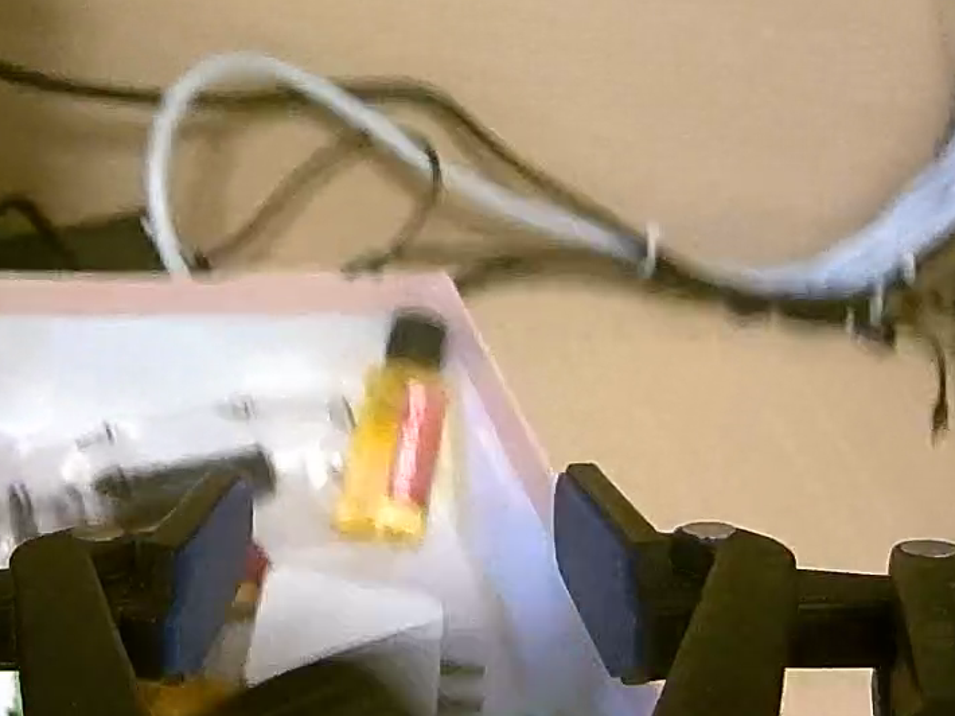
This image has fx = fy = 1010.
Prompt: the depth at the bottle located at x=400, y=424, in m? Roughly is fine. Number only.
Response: 0.33

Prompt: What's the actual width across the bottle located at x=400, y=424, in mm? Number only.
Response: 29

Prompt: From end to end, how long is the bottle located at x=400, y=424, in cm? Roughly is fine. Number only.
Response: 8

